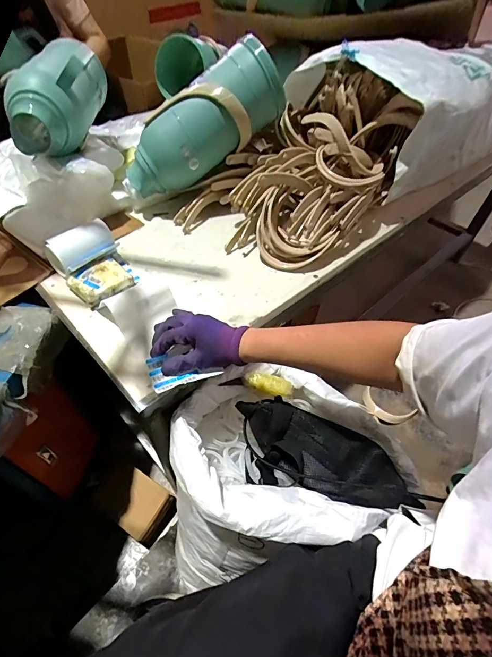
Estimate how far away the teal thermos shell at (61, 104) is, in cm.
70.1
